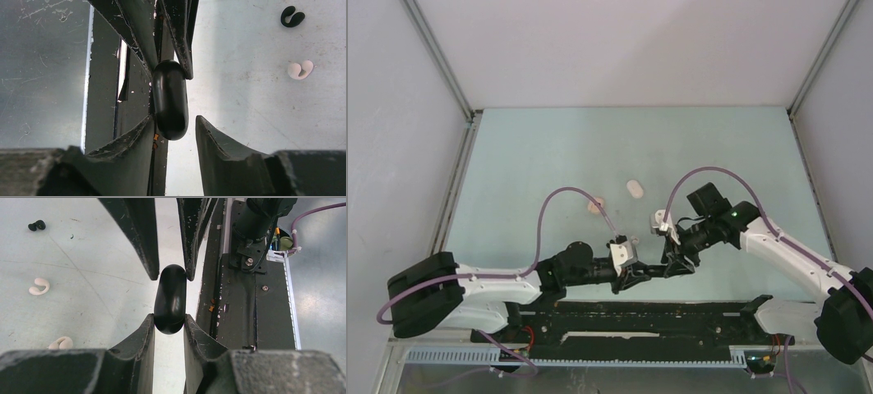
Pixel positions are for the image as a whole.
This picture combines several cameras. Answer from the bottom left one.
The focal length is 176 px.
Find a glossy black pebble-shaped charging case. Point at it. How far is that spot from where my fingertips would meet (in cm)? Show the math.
Where the fingertips would meet: pixel (171, 317), depth ≈ 14.9 cm
Glossy black pebble-shaped charging case: pixel (171, 300), depth ≈ 12.7 cm
Forward = object depth − fingertip depth = 12.7 − 14.9 = -2.2 cm
Right of the fingertips ≈ 0.1 cm
Down from the fingertips ≈ -1.5 cm
Straight-line distance = √(forward² + right² + down²) = √((-2.2)² + 0.1² + (-1.5)²) = 2.7 cm
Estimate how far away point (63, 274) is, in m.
0.286
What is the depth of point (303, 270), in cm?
33.1
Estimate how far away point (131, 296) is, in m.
0.277
